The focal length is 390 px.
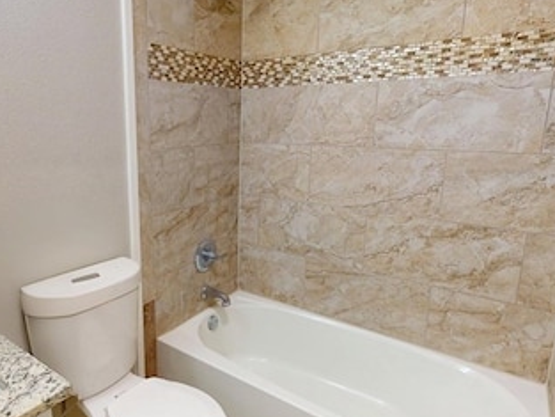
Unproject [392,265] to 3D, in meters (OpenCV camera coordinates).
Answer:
(0.49, 0.25, 1.92)

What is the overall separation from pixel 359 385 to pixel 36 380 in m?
1.60

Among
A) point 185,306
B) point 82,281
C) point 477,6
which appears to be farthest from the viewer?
point 185,306

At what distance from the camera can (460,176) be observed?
1.73 metres

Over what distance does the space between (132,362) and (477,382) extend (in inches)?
55.0

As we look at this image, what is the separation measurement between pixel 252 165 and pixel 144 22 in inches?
36.2

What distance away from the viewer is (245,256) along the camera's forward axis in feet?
7.42

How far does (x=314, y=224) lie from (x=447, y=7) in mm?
1050

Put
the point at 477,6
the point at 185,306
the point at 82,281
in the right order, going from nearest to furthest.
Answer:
the point at 82,281 → the point at 477,6 → the point at 185,306

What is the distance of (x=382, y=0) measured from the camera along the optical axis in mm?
1715

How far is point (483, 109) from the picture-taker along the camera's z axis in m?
1.65

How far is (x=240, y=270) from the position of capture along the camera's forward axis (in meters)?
2.30

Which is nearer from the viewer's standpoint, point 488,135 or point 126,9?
point 126,9

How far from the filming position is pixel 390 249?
1.91m

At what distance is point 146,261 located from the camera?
5.37ft

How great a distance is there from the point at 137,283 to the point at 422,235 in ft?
3.99

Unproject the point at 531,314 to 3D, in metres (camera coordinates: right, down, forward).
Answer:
(0.94, 0.41, 1.75)

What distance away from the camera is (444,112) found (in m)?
1.70

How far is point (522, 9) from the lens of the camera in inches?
60.6

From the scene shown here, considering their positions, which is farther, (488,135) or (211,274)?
(211,274)

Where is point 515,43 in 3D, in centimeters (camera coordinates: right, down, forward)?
(81, -59, 156)

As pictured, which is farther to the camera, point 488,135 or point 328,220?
point 328,220

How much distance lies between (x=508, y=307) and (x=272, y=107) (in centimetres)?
132
